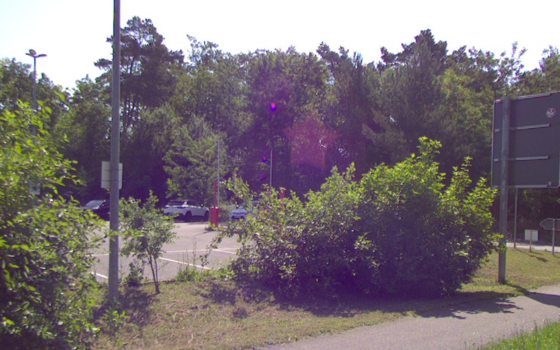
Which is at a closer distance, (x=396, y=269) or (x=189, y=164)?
(x=396, y=269)

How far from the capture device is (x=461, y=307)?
945 centimetres

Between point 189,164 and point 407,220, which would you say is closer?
point 407,220

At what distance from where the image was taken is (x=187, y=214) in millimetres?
36914

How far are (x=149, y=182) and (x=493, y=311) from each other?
39266mm

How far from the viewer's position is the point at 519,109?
545 inches

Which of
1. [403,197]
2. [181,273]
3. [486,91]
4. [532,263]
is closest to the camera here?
[181,273]

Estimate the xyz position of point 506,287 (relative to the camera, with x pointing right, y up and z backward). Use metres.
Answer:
(5.17, -2.49, -12.27)

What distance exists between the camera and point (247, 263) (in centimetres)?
1122

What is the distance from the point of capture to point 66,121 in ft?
218

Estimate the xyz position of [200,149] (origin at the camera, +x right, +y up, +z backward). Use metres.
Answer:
(-6.30, 1.90, -41.73)

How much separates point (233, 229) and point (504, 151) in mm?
7770

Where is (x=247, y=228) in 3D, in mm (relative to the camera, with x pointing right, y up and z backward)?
(-728, -1128, -11529)

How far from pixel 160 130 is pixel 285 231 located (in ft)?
126

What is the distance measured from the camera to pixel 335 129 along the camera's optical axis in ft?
132

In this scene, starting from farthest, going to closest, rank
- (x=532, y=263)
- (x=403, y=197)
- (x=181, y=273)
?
(x=532, y=263)
(x=403, y=197)
(x=181, y=273)

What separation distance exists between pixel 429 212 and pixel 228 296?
15.0ft

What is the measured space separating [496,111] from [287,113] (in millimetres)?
26781

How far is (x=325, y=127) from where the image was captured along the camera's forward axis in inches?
1620

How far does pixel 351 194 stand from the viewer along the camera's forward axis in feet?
38.0

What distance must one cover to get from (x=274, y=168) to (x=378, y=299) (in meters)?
30.3

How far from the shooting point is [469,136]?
138 ft

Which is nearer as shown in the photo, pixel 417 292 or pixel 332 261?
pixel 332 261
